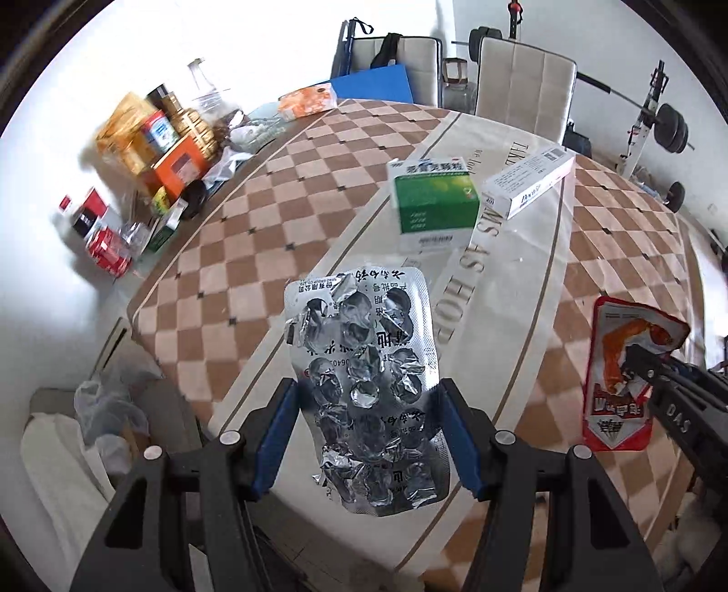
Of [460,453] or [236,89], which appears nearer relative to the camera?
[460,453]

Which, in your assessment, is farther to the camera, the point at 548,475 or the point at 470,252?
the point at 470,252

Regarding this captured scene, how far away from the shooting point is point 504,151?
381 millimetres

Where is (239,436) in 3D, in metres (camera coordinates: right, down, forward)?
(-0.039, 0.039, 0.074)

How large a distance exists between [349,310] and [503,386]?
0.652ft

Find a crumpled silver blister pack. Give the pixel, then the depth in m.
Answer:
(364, 364), 0.109 m

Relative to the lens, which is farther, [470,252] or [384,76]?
[384,76]

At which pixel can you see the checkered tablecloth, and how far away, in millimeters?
[255,237], 375 millimeters

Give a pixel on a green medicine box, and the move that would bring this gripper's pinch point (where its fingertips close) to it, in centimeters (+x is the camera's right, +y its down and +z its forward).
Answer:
(432,200), offset (6.4, -14.1, 12.0)

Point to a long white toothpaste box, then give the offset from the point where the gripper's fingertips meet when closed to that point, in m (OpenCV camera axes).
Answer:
(528, 186), offset (0.210, -0.196, 0.164)

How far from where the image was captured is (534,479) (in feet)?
0.178

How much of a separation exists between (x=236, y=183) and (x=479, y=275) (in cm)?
46.0

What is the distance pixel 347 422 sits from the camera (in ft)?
0.363

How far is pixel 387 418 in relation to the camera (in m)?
0.109

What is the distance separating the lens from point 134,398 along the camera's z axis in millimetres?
614

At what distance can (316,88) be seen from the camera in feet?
1.666

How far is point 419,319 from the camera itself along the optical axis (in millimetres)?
111

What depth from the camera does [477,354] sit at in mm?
254

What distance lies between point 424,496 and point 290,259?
30.6 cm

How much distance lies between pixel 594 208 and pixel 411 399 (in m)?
0.433

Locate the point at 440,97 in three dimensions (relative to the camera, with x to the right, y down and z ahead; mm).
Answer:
(278, -808, 809)
